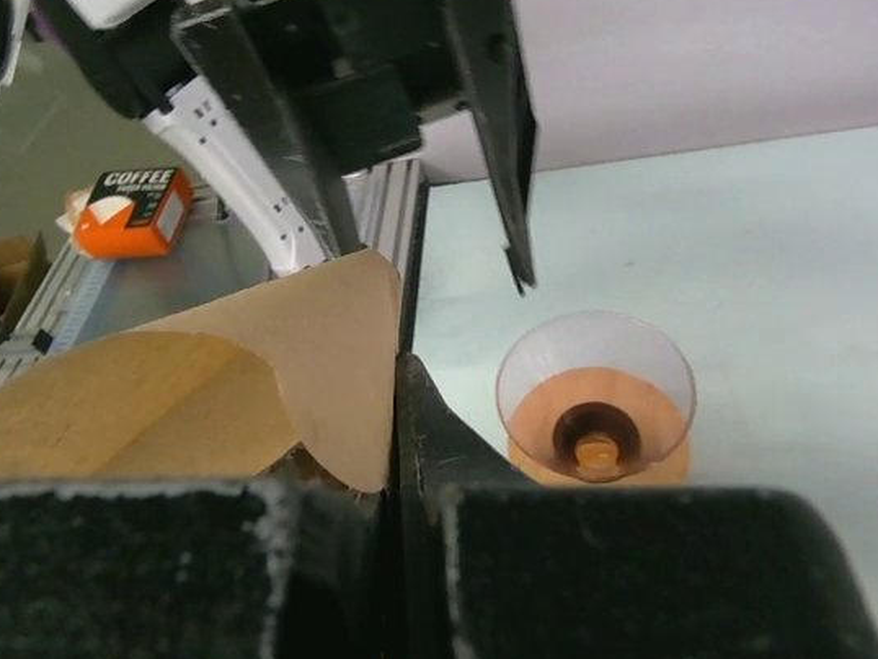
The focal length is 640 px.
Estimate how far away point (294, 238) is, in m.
0.585
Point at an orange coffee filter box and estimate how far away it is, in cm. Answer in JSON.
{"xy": [137, 207], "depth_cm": 92.8}
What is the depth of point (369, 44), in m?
0.223
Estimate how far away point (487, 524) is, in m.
0.033
